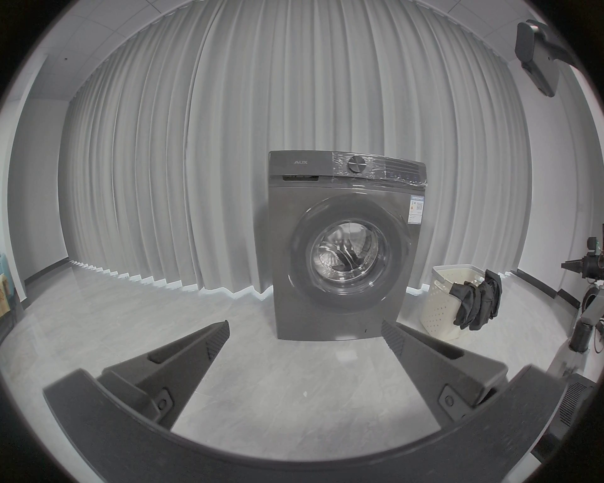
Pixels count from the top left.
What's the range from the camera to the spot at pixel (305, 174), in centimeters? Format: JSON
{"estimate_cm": 51.3}
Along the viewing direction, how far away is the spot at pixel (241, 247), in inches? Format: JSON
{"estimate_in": 41.4}
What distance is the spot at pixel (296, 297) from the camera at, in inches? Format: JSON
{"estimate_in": 25.7}
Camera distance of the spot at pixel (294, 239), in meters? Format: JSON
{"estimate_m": 0.559}
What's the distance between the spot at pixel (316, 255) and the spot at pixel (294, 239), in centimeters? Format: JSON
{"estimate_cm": 12.6}
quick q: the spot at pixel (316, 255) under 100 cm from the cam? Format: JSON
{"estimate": true}
